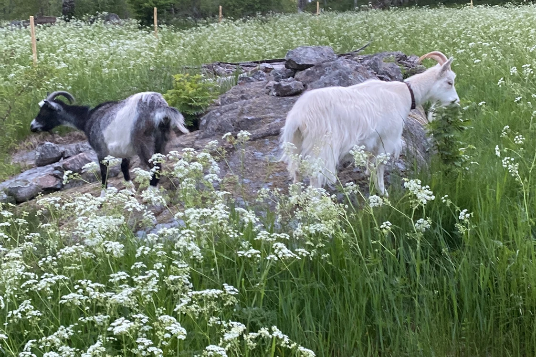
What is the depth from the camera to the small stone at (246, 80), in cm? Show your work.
Opposite edges: (237, 81), (256, 80)
Real span parallel to the image plane ≈ 34.2 cm
Span in the image = √((256 - 237)² + (81 - 80)²) = 19 px
Focal length ≈ 510 px
Distance from the camera = focal length × real span / span in the image = 510 × 34.2 / 19 = 918.0 cm
